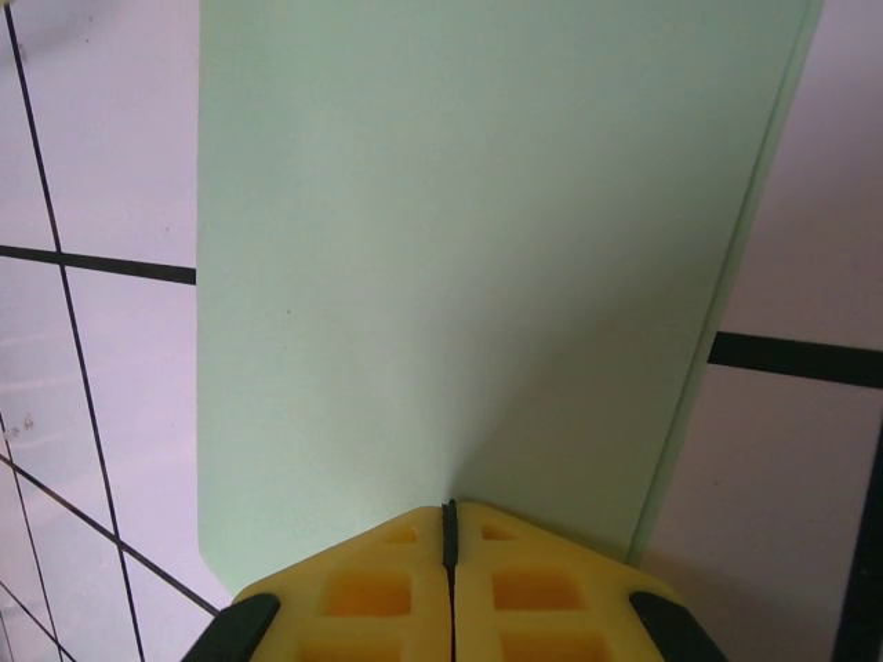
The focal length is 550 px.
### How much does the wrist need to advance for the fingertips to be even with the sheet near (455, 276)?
11 mm.

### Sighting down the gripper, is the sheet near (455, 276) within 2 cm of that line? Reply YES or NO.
NO.

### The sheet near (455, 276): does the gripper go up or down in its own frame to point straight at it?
Up.

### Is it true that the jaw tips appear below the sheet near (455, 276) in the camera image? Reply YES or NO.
YES.

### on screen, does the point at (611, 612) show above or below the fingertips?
Below.

